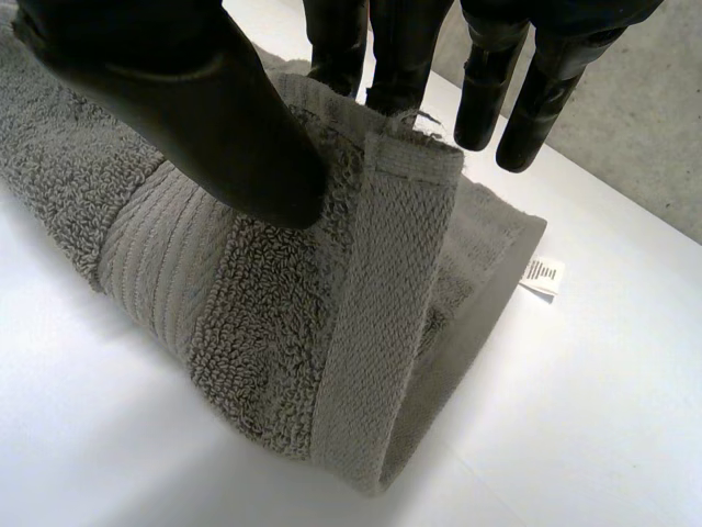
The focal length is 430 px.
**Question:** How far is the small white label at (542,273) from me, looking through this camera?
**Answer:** 30.2cm

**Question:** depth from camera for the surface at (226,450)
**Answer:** 14.5cm

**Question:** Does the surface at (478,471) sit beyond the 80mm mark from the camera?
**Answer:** yes

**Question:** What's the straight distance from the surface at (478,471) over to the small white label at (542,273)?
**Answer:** 17.0cm

